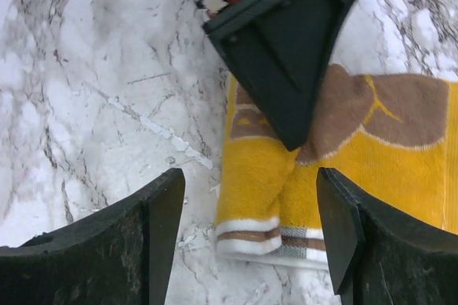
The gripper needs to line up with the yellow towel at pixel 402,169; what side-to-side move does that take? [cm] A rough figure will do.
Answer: right: 10cm
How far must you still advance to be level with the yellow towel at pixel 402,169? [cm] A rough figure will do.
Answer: 5cm
